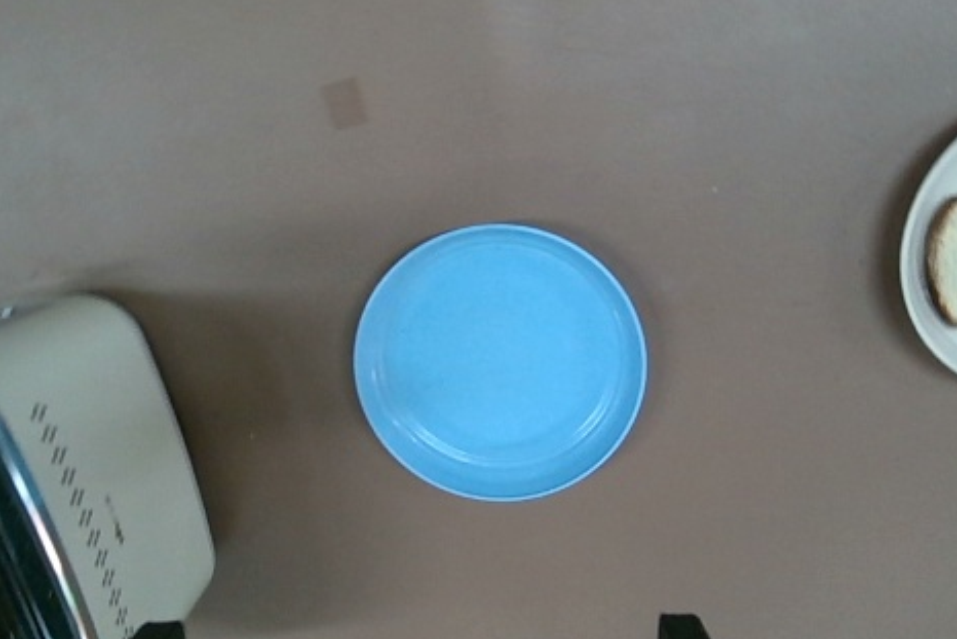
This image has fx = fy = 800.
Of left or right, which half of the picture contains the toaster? left
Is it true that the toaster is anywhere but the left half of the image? no
